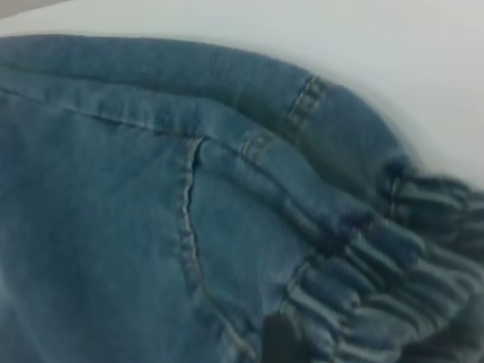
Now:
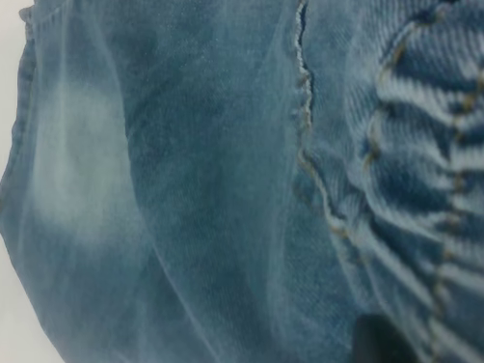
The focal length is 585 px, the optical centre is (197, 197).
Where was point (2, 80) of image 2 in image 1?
out of view
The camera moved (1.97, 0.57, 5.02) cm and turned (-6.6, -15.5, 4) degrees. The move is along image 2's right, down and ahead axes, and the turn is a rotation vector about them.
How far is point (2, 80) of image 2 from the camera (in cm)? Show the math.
Same point in image 1: out of view, so can't triangulate
Estimated depth ≈ 56.5 cm
